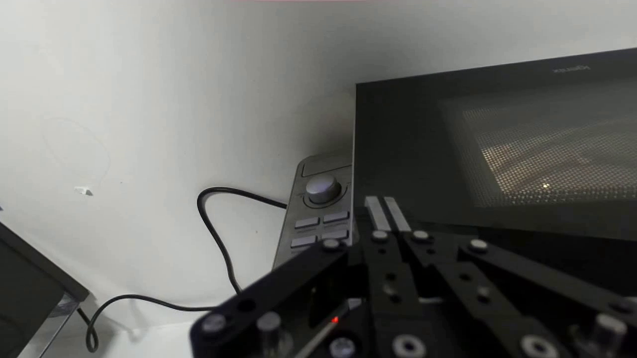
Point (475, 249) is at a depth of 0.116 metres.
The estimated depth of point (415, 67) from the camera is 0.331 metres.
A string stretched from point (86, 260) to point (280, 118) would measure 0.467 metres.
In this image, the depth of point (215, 330) is roughly 0.081 metres.
The range offset of point (280, 118) beyond point (477, 54) is 0.062 metres.
The range from the camera to point (177, 152) is 0.426 metres.
The depth of point (86, 260) is 0.593 metres.
